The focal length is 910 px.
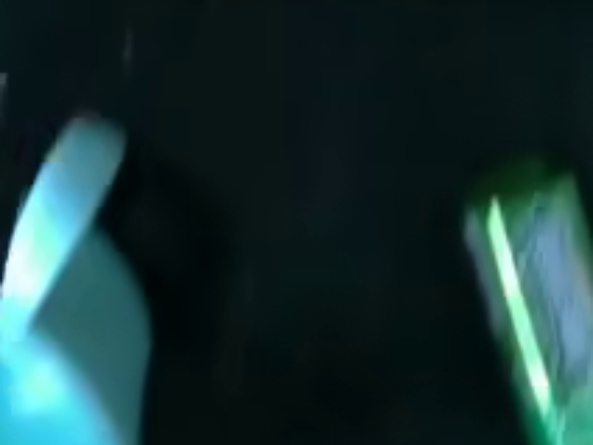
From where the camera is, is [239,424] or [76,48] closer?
[76,48]

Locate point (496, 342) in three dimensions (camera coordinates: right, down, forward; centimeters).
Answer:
(5.8, 3.4, 26.9)

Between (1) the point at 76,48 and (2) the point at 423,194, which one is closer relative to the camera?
(1) the point at 76,48

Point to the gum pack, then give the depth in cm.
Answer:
[555, 323], 24.9 cm

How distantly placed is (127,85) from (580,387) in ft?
0.485

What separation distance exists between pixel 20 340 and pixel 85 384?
0.014 meters

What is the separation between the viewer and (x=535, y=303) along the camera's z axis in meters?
0.247

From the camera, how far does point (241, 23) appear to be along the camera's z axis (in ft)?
0.777

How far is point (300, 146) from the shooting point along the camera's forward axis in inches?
9.77

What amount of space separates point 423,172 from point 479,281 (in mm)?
36

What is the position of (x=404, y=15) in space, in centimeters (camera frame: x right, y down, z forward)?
(2.9, -5.6, 24.0)

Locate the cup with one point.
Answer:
(57, 438)

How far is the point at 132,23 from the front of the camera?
0.234m

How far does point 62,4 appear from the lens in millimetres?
231

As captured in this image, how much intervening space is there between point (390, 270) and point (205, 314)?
0.054m

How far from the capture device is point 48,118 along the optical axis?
0.784 feet

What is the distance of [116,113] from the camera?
24.0 centimetres

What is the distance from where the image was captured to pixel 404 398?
0.894 ft
